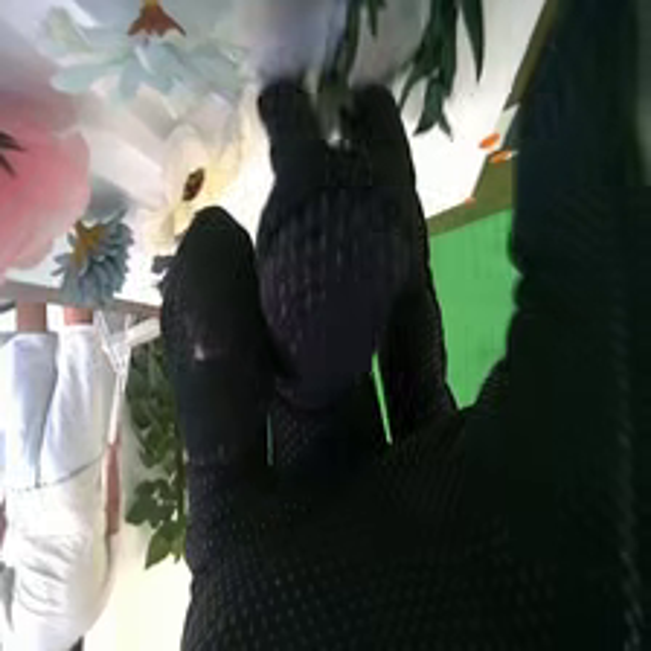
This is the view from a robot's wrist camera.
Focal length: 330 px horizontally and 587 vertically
| est. distance pixel column 56, row 91 to the pink flower seen at column 36, row 181 (inches) | 0.7 |
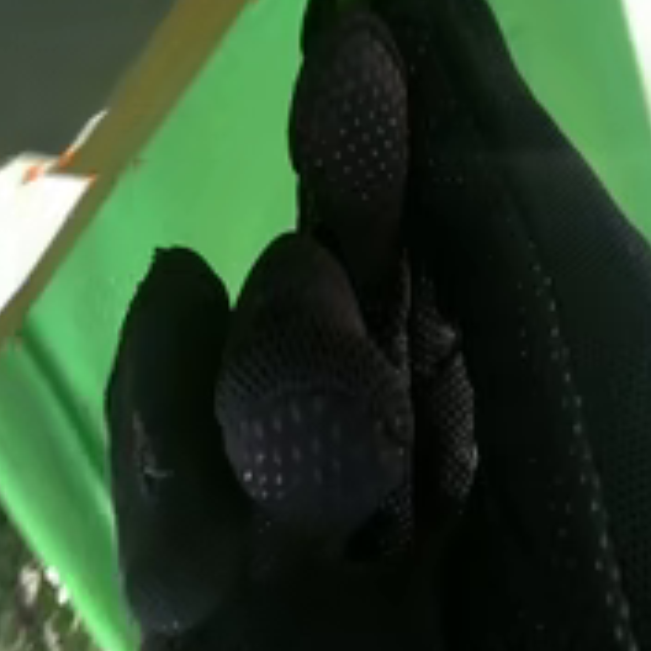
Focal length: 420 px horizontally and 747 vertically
| est. distance pixel column 153, row 72 to pixel column 149, row 120 (inches) | 2.2 |
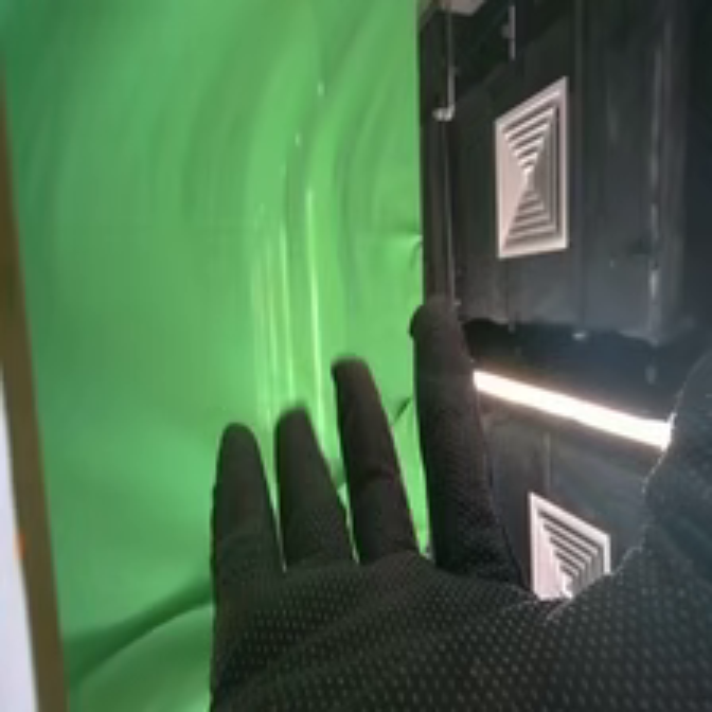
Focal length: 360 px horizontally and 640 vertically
| est. distance pixel column 20, row 160 to pixel column 33, row 484 (inches) | 27.1 |
